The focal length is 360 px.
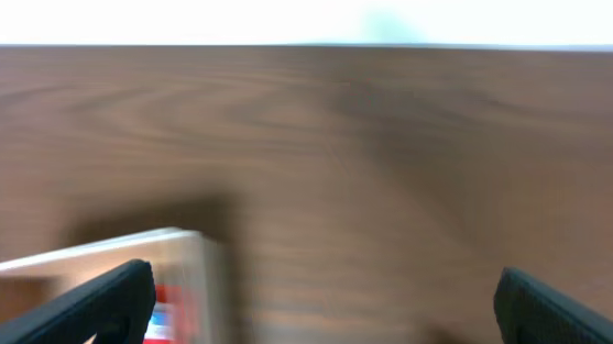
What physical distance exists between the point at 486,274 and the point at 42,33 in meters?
0.613

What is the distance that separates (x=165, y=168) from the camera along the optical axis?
0.423 m

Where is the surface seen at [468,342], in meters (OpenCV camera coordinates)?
(0.161, 0.169, 0.351)

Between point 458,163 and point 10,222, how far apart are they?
514 mm

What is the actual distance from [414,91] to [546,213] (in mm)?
205

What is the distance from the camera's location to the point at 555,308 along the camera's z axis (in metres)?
0.070

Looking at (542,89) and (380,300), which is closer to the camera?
(380,300)

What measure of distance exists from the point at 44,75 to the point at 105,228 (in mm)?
233

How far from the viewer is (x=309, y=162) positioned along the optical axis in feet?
1.372

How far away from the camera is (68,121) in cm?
44.9

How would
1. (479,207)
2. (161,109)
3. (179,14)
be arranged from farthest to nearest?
(161,109), (179,14), (479,207)

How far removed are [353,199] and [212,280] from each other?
0.170 m

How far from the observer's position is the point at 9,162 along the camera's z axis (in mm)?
435

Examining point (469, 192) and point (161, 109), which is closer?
point (469, 192)

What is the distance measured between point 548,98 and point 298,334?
1.337 ft

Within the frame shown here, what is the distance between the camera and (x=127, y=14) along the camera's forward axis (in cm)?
42.5

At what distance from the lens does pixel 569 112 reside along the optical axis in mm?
423

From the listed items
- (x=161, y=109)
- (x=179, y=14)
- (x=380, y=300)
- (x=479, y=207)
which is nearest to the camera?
(x=380, y=300)

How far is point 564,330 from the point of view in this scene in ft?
0.222

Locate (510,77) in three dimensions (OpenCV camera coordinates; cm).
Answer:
(26.0, -12.1, 44.1)

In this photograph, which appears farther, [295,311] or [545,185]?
[545,185]

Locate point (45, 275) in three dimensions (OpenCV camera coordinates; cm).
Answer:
(-25.6, 10.1, 36.0)

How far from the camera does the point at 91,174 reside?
0.425m
